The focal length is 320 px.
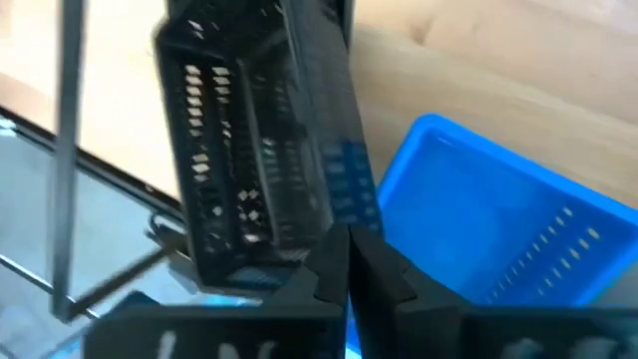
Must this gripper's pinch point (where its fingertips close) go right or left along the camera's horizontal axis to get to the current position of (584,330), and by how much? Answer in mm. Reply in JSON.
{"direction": "right", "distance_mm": 18}

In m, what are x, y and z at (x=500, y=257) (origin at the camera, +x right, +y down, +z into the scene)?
(0.151, 0.064, 0.265)

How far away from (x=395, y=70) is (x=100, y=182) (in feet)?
1.19

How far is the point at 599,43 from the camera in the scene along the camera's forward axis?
0.21 metres

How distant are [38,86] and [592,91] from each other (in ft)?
1.77

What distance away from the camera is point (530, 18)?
8.48 inches

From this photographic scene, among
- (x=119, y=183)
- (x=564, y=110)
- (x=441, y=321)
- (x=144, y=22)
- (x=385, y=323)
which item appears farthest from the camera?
(x=119, y=183)

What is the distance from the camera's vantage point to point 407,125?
0.26 meters

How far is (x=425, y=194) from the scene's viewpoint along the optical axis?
26.9cm

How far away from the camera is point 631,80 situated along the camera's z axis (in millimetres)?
211

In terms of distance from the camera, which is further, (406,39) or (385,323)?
(406,39)

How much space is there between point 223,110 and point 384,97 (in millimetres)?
129

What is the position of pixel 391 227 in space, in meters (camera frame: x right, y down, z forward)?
(0.064, 0.042, 0.287)

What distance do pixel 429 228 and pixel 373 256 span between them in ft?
0.72

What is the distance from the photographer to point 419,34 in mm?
237

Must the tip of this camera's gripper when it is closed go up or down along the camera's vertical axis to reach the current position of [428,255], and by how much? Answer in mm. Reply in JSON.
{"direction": "down", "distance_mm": 49}

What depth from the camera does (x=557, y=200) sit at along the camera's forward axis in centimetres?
23.0

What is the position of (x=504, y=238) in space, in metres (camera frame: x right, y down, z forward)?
(0.151, 0.048, 0.260)

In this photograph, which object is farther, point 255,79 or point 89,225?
point 89,225

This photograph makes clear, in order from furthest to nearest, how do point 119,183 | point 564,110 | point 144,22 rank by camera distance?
point 119,183
point 144,22
point 564,110

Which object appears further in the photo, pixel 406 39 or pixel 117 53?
pixel 117 53

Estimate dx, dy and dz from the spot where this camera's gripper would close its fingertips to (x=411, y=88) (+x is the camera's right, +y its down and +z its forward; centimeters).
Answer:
(6.1, -9.0, 14.0)

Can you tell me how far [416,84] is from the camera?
248 millimetres

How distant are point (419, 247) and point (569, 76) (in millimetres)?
169

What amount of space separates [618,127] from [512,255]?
0.12 metres

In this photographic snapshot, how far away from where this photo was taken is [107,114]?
1.151 ft

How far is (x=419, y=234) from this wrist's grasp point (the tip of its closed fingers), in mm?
191
